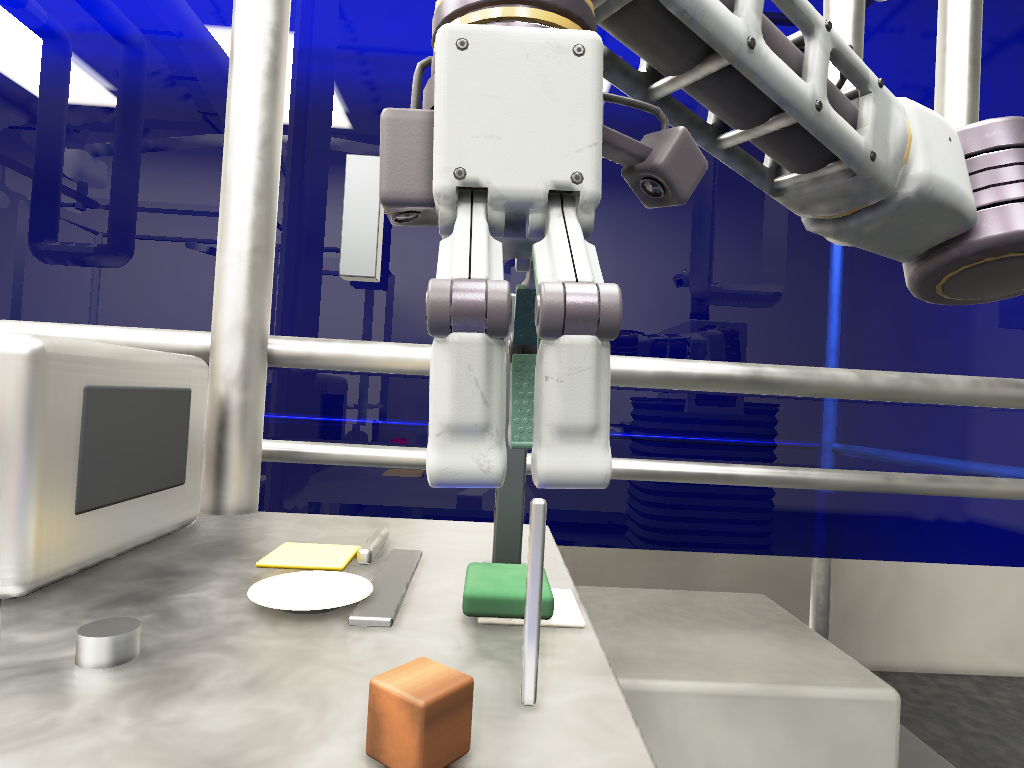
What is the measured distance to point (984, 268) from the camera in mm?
411

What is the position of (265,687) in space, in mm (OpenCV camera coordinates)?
(-153, 188, 379)

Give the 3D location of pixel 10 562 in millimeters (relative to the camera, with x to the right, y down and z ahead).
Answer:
(-400, 143, 488)

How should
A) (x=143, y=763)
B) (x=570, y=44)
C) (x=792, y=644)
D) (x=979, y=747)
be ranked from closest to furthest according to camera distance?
(x=570, y=44), (x=143, y=763), (x=792, y=644), (x=979, y=747)

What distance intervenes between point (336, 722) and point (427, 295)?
0.958ft

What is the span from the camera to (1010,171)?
0.396 meters

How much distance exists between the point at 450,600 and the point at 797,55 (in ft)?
1.594

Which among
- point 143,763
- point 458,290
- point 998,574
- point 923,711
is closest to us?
point 458,290

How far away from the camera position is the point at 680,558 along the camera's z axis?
91.85 inches

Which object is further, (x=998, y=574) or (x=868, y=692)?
(x=998, y=574)

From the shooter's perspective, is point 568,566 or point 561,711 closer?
point 561,711

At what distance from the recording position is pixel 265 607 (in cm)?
51.6

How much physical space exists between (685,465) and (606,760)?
0.739m

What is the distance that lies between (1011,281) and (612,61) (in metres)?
0.332

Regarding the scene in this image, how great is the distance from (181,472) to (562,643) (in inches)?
20.23

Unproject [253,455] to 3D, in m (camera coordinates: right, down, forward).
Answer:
(-0.377, 0.104, 0.891)

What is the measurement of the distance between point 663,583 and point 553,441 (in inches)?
92.64

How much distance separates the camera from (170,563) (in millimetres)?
625

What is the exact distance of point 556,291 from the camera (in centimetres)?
16.2

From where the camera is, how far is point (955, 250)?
405mm

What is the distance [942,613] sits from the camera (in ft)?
7.760

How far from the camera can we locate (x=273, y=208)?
909 millimetres

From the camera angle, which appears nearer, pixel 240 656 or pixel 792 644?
pixel 240 656
